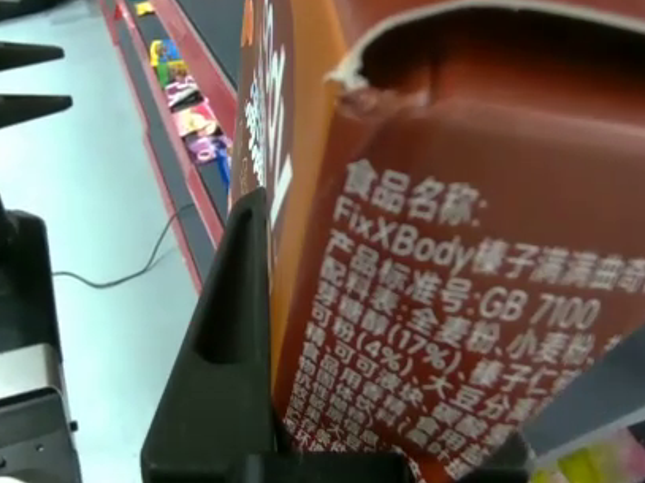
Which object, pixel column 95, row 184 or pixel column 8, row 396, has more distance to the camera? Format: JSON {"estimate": "pixel column 95, row 184"}
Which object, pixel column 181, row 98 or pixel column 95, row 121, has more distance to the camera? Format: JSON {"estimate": "pixel column 95, row 121"}
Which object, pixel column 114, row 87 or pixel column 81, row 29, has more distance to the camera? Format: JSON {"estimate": "pixel column 81, row 29"}
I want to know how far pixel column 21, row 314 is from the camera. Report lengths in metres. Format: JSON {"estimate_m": 0.48}
